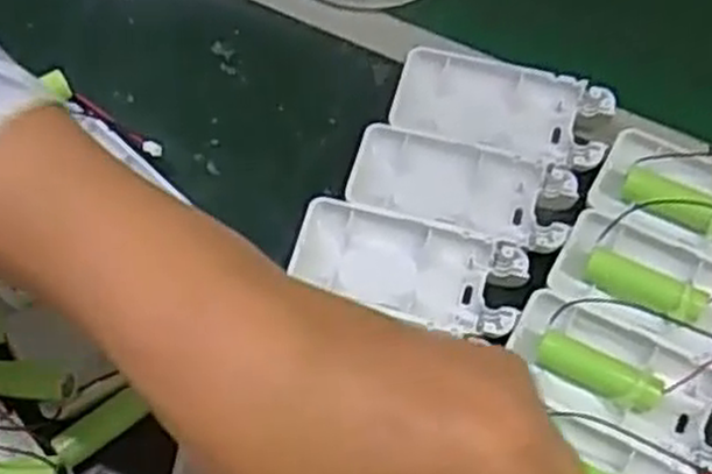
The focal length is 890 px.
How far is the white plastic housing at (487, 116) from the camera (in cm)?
40.8
